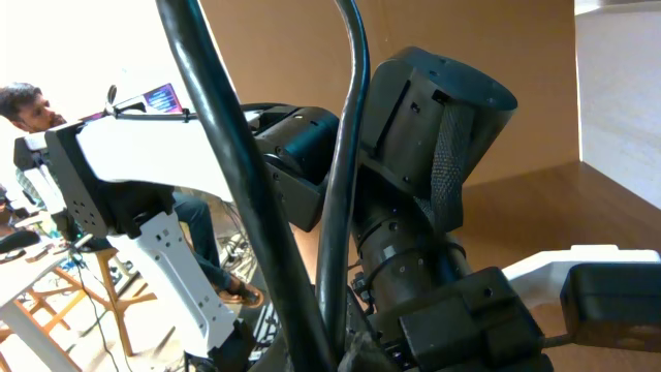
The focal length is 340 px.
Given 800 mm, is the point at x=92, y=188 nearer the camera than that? Yes.
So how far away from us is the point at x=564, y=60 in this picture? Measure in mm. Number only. 798
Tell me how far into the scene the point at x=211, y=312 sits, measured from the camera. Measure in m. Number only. 0.438
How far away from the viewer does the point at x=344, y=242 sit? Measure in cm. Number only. 9.0
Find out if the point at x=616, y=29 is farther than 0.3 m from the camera Yes.
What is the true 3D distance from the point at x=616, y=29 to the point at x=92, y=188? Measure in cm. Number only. 90.8
